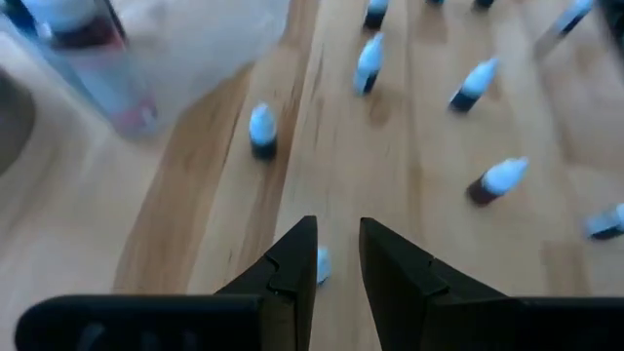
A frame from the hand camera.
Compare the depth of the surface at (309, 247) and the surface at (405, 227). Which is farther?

surface at (405, 227)

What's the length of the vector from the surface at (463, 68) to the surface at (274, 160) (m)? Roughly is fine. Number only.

0.21

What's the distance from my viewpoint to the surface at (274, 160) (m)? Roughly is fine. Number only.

0.23

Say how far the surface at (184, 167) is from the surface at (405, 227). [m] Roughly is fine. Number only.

0.16

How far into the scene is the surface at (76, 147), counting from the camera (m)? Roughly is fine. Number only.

0.22

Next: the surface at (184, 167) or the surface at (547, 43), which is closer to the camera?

surface at (184, 167)

